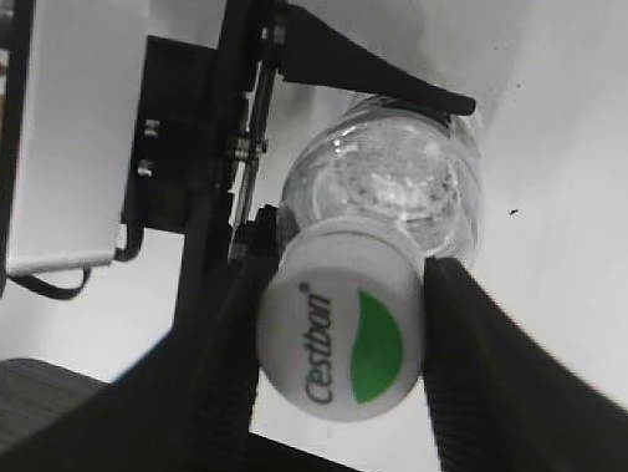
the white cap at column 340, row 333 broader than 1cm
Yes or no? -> yes
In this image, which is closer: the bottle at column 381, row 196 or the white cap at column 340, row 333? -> the white cap
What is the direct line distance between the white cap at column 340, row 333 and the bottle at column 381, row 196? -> around 61mm
